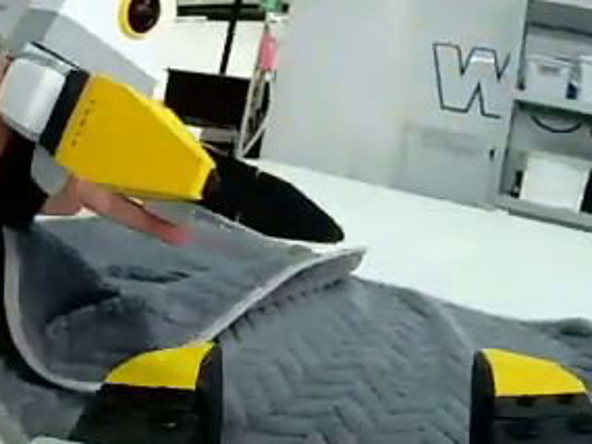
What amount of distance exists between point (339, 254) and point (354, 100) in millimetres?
2569

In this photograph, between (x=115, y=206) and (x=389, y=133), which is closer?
(x=115, y=206)

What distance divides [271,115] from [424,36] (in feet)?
3.984

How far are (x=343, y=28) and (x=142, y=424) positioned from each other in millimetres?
3014

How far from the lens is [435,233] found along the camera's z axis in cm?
71.2

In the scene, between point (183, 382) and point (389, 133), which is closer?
point (183, 382)

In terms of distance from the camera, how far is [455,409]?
0.217 m

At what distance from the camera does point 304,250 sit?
381 millimetres

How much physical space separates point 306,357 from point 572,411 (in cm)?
20.1

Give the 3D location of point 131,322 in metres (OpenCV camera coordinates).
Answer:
(-0.090, 0.058, 0.228)

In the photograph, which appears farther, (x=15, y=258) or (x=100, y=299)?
(x=100, y=299)

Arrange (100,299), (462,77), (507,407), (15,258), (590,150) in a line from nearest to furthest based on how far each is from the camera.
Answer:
1. (507,407)
2. (15,258)
3. (100,299)
4. (590,150)
5. (462,77)

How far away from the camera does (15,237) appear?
0.668 feet

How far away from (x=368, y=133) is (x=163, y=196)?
2783 millimetres

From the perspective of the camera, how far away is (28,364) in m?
0.181

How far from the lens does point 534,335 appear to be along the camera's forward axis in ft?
1.034

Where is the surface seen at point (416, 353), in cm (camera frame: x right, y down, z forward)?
(7.9, 9.1, 28.1)

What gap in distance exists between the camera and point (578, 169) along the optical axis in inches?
81.56

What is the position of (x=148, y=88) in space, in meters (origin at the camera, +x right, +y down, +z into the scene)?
(-0.077, -0.066, 0.210)

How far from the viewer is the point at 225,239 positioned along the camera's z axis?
1.387 feet

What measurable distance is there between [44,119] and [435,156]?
8.672ft

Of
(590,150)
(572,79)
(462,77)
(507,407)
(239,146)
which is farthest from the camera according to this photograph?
(239,146)

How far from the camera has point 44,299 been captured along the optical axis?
20.9cm
